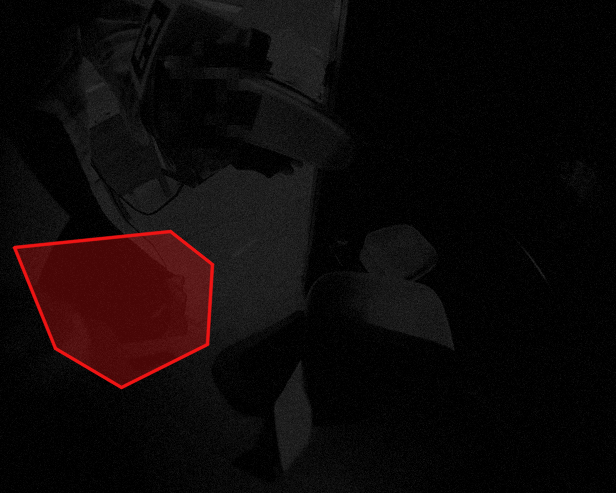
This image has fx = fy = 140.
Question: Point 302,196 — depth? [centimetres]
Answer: 76.7 cm

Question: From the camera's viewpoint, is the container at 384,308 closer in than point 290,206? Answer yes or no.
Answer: yes

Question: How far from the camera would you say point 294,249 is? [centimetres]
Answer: 54.1 cm

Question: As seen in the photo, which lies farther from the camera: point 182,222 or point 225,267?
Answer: point 182,222

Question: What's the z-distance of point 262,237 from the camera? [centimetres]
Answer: 57.1 cm

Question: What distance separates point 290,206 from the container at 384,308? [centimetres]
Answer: 64.5 cm

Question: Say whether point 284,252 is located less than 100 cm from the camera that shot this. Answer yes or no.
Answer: yes

